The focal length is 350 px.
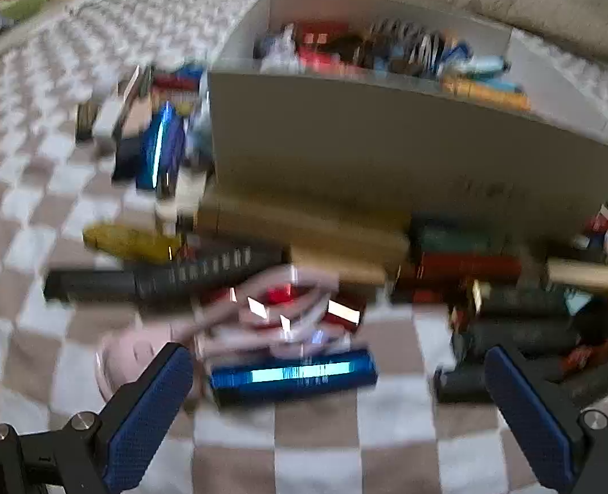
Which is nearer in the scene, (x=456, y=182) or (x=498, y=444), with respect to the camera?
(x=498, y=444)

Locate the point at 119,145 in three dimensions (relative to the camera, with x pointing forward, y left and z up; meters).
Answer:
(0.241, 0.147, 0.079)

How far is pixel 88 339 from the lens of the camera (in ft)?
0.51

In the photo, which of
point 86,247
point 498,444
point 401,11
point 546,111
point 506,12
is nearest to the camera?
point 498,444

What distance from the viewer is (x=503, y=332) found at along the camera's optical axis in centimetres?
16.6

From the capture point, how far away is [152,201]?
0.23 meters

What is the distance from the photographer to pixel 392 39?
30.5 centimetres

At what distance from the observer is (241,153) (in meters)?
0.19

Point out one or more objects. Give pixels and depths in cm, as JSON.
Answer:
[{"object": "shiny blue tube", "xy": [291, 377], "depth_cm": 15.8}, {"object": "white open box", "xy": [396, 146], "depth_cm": 18.6}]

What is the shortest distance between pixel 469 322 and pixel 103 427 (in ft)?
0.60

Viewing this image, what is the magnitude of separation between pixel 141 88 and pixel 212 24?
1.052 feet

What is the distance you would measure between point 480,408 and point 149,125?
1.019 ft

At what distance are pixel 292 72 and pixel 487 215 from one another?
0.17 meters

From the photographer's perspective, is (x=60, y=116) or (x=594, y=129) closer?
(x=594, y=129)

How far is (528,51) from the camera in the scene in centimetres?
29.8

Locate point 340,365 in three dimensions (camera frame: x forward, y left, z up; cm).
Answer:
(16.4, -1.7, -5.8)

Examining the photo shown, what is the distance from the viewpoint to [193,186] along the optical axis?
0.23 meters

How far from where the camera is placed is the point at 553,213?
22.1 centimetres
